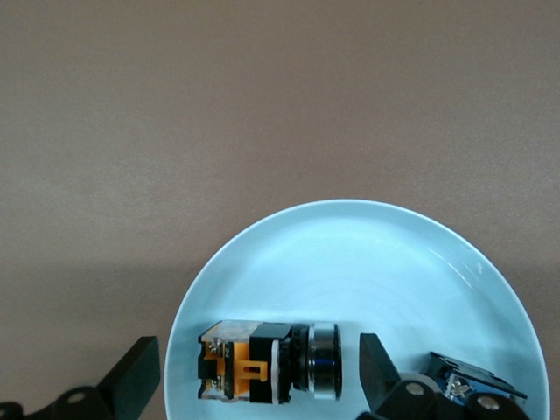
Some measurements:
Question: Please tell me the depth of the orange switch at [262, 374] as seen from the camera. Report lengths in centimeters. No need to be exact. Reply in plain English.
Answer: The depth of the orange switch at [262, 374] is 15 centimeters.

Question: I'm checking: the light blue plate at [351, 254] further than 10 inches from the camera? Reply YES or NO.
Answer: NO

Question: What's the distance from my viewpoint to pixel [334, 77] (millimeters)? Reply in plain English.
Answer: Measured from the camera, pixel [334, 77] is 193 millimeters away.

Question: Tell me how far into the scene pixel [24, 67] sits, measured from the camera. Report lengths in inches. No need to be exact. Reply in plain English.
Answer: Pixel [24, 67] is at a depth of 9 inches.

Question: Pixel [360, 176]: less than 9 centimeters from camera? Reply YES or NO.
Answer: NO

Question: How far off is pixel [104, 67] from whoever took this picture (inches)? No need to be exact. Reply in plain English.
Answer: In this image, the depth of pixel [104, 67] is roughly 8 inches.

